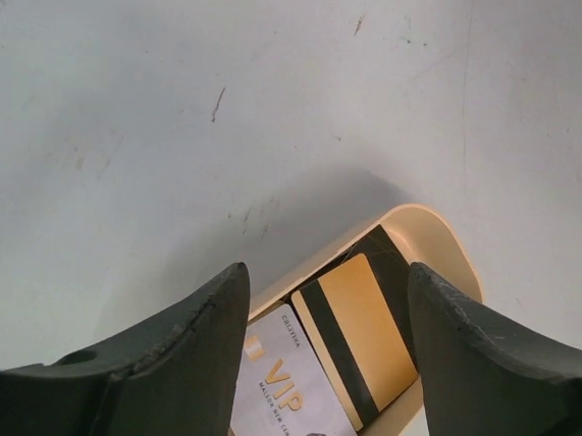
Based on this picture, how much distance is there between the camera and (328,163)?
0.295 meters

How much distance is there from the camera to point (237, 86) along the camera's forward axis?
0.913ft

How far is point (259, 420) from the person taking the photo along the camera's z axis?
0.212 m

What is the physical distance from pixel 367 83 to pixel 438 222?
0.123 meters

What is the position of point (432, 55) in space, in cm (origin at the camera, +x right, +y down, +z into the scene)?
(12.2, -14.0, 36.5)

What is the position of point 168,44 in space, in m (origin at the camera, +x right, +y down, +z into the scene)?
(-0.071, -0.102, 0.265)

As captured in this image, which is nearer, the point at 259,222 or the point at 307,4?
the point at 259,222

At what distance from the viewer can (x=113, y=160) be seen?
0.237 m

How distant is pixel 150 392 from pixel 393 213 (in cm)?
22.3

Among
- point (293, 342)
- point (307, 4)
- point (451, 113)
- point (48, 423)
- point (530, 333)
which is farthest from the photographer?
point (451, 113)

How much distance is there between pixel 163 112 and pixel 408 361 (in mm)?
204

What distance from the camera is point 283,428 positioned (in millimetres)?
216

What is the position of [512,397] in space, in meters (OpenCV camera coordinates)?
(0.032, 0.026, 0.060)

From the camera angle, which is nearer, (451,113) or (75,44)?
(75,44)

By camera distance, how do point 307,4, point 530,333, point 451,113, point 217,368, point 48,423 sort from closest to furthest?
point 48,423 → point 530,333 → point 217,368 → point 307,4 → point 451,113

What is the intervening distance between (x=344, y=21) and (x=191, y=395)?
1.011 feet

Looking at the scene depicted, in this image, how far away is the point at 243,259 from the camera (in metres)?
0.255

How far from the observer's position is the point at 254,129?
0.276 m

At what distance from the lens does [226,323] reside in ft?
0.385

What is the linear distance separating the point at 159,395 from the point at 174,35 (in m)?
0.242

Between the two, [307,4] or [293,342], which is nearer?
[293,342]

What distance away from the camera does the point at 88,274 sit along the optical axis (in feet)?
0.723
